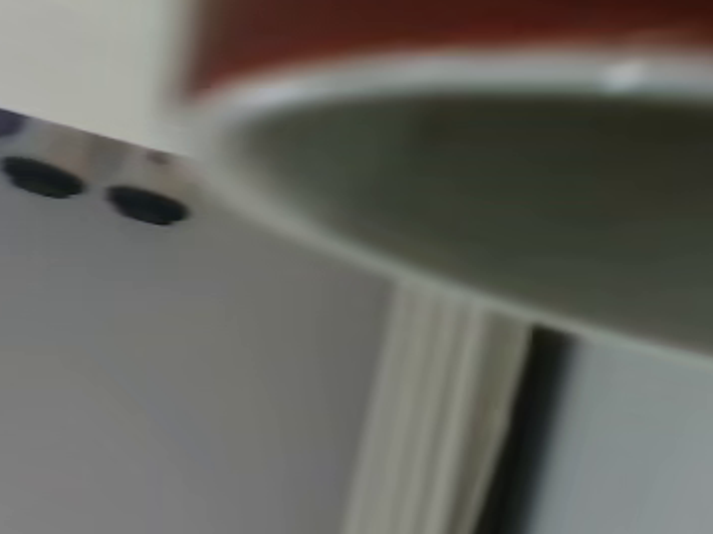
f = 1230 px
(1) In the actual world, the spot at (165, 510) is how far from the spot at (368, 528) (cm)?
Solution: about 26.9 centimetres
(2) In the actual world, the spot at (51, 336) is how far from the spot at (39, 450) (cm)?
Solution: about 13.4 centimetres
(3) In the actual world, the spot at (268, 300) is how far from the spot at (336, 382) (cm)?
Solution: about 13.2 centimetres
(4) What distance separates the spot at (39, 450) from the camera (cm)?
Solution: about 147.1 centimetres
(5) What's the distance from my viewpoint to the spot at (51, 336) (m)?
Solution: about 1.492 metres
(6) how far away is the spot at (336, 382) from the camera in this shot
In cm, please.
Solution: about 153.4 centimetres
